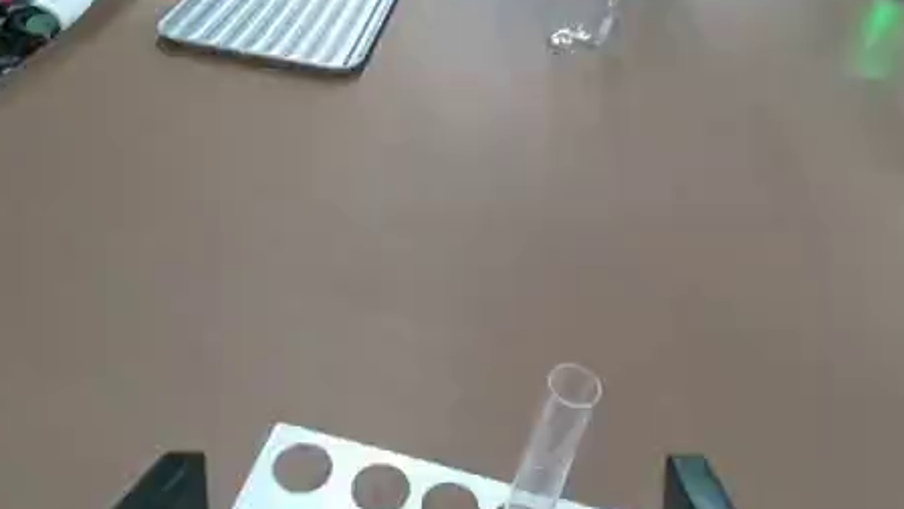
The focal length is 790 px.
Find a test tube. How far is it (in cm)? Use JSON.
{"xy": [574, 390], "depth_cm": 27.3}
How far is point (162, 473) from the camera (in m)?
0.129
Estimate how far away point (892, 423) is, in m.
0.506
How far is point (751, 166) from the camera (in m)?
0.730
